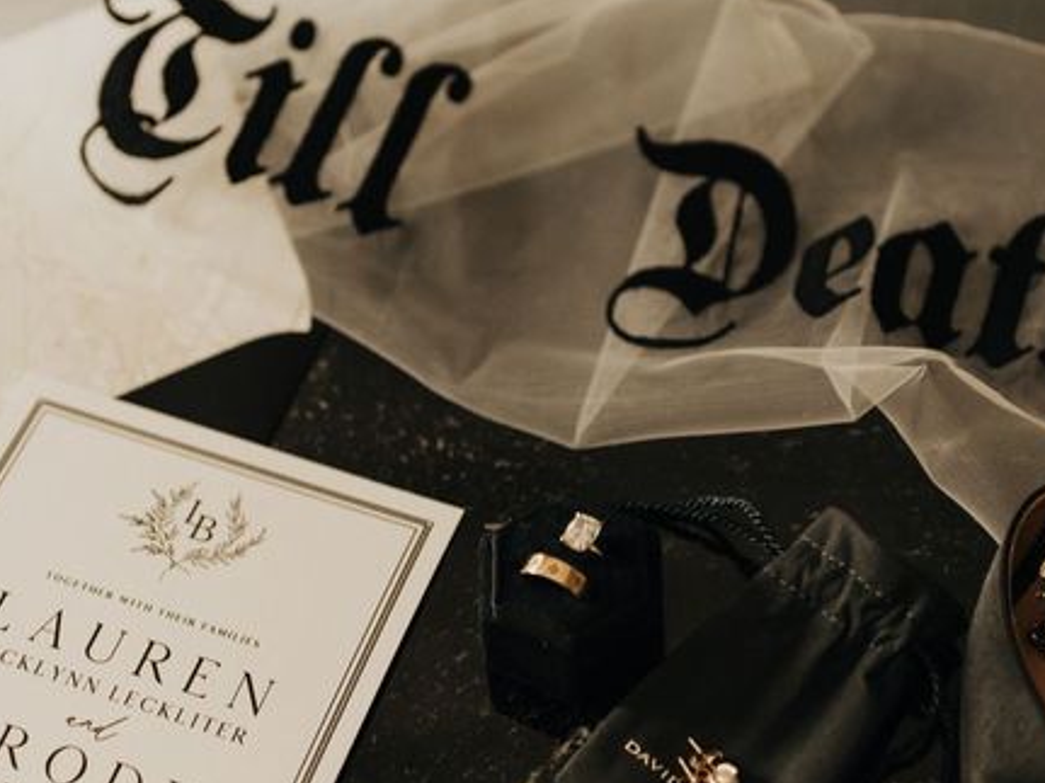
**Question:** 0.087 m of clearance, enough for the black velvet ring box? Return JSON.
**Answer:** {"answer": true}

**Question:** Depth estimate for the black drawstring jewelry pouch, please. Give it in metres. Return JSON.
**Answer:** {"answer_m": 0.716}

